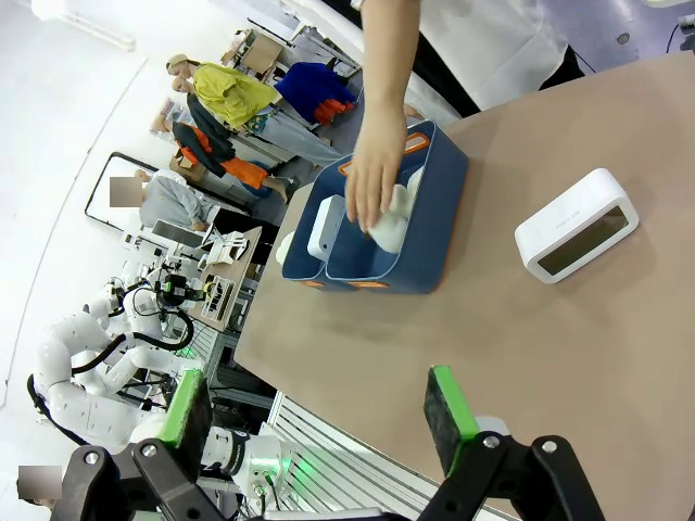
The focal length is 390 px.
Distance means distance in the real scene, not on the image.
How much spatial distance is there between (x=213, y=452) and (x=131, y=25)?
17.011 ft

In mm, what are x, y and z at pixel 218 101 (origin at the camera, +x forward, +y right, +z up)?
(2750, -1007, 1294)

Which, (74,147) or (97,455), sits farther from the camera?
(74,147)

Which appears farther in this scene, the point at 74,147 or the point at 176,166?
the point at 176,166

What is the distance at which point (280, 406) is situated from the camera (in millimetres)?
1137

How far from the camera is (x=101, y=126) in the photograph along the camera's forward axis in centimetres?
401.3

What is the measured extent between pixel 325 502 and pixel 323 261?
55.4 cm

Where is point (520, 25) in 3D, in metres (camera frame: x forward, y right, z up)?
(0.560, 0.309, 0.434)

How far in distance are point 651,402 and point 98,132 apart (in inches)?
210.76

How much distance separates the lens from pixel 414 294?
616mm

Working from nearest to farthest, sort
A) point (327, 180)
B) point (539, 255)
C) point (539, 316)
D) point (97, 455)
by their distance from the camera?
1. point (97, 455)
2. point (539, 255)
3. point (539, 316)
4. point (327, 180)

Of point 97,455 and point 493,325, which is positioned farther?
point 493,325

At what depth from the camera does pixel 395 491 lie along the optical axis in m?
0.653

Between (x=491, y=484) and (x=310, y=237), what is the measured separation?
821 mm

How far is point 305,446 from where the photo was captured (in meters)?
0.949

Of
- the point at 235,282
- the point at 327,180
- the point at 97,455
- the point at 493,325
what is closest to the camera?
the point at 97,455

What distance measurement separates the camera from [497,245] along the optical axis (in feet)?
1.672

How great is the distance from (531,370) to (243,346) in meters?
0.923

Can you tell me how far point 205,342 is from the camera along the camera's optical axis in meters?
2.195

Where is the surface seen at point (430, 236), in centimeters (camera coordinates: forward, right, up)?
(55.7, 11.9, 4.6)

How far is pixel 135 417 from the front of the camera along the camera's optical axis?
0.822 meters

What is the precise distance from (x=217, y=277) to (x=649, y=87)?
2138 mm

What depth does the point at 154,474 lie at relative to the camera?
7.7 centimetres
